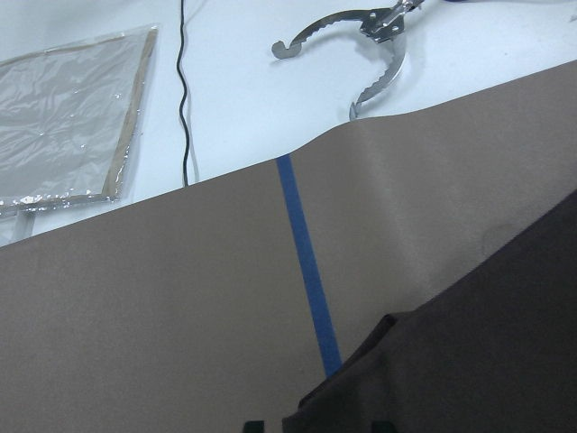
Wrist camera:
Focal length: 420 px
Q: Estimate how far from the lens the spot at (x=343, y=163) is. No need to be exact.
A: 28 centimeters
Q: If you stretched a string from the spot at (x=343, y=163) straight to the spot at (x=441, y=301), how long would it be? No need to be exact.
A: 11 centimeters
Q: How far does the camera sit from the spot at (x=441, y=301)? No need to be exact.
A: 21 centimeters
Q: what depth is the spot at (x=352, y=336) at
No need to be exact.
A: 23 centimeters
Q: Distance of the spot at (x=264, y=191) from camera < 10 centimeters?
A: no
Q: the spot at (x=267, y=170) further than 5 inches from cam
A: yes
